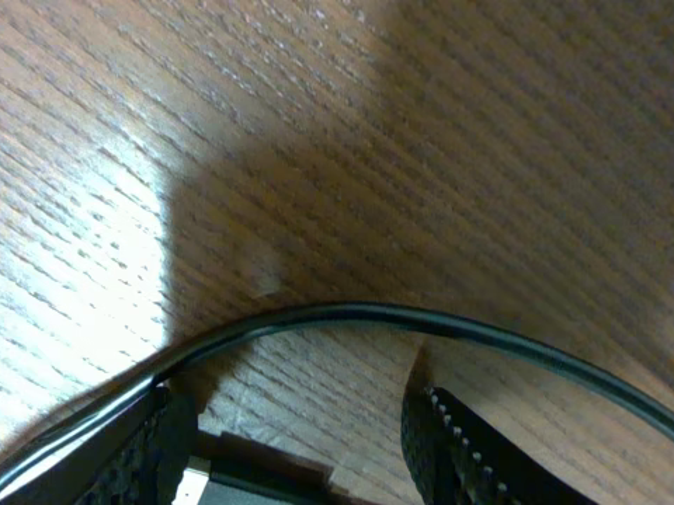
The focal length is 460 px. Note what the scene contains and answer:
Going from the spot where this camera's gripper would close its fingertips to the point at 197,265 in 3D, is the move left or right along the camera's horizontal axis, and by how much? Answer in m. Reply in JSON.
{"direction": "left", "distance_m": 0.018}

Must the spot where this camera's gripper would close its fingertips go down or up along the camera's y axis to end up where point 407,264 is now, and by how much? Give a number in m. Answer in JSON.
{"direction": "up", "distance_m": 0.032}

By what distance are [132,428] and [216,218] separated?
0.038 m

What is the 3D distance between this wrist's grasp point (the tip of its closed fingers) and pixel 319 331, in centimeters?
1.9

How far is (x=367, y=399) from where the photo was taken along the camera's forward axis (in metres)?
0.098

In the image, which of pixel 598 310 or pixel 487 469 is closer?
pixel 487 469

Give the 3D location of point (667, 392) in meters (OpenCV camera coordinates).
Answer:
(0.071, 0.030, 0.103)

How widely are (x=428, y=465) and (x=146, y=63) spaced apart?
9.0 centimetres

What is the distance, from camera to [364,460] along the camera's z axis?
103 mm

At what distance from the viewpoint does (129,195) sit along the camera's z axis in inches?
3.16

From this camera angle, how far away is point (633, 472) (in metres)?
0.110

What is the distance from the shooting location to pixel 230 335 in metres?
0.090

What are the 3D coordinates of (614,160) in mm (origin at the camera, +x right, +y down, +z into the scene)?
(49, -16, 85)

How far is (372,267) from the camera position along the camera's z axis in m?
0.088

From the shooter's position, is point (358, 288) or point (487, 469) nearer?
point (487, 469)

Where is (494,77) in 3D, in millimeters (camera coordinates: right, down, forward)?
(26, -29, 79)

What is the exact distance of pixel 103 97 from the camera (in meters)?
0.075

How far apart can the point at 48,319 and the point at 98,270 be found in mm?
16

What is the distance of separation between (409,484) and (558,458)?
34 mm

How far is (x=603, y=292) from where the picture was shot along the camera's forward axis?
9.4cm

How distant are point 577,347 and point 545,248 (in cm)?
2.4

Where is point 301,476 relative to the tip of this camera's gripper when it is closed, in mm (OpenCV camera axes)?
(0, 17, 9)

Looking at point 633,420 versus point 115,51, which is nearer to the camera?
point 115,51

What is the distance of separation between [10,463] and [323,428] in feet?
0.233

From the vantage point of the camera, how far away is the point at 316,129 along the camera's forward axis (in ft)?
0.260
